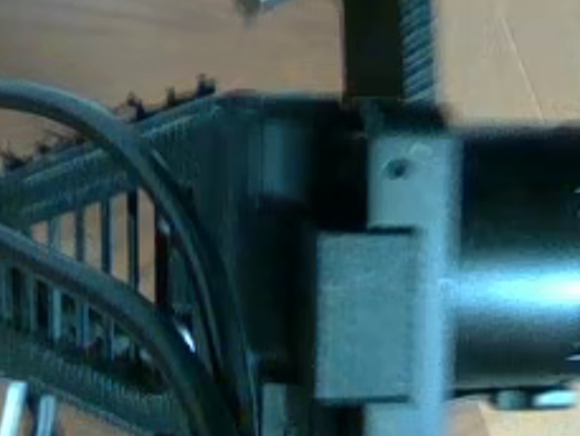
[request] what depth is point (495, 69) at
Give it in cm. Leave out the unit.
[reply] 86.6
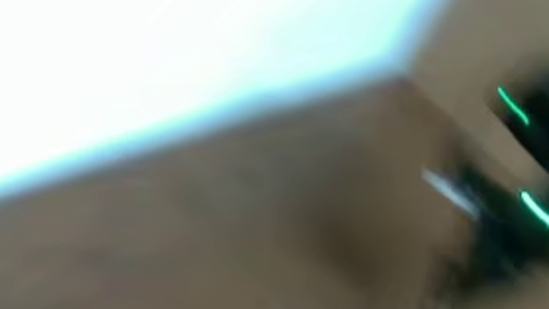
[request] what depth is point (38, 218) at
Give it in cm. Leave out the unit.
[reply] 61.8
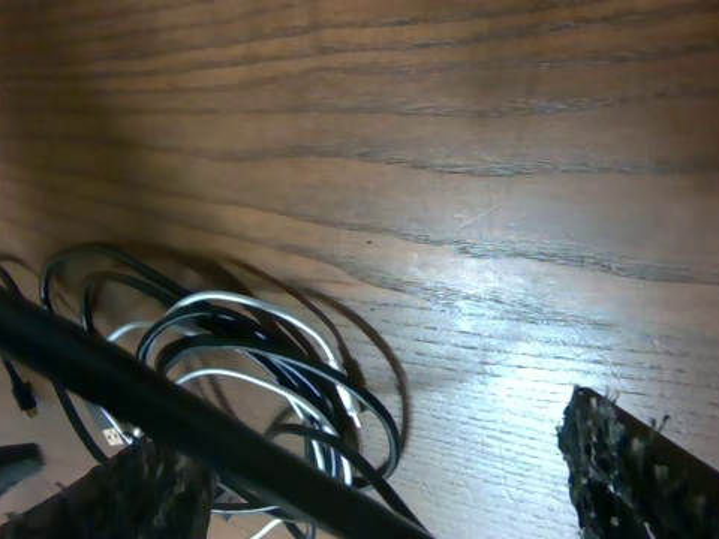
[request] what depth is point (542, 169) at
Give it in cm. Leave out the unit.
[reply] 13.2
